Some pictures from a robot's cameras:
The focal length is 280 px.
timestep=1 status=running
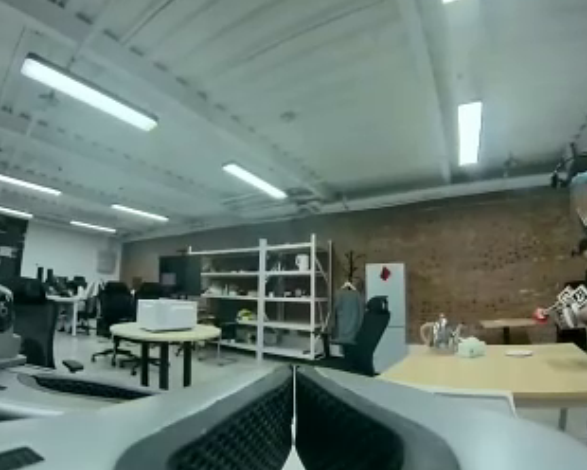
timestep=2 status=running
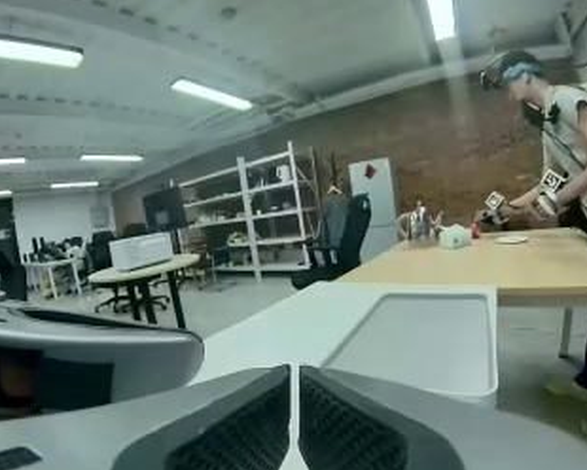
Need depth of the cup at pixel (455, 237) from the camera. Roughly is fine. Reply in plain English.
1.3 m or so.
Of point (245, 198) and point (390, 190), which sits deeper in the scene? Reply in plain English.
point (245, 198)
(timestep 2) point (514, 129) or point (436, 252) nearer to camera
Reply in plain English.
Looks like point (436, 252).
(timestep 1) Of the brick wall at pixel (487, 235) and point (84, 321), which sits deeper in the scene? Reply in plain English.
Point (84, 321) lies farther out.
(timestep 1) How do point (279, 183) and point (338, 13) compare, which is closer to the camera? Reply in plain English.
Pretty sure it's point (338, 13).
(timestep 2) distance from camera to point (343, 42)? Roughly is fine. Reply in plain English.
Estimated at 2.8 m.
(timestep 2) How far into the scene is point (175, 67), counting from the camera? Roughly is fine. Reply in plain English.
Somewhere near 2.8 m.
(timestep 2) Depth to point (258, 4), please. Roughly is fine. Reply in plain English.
Close to 2.1 m.
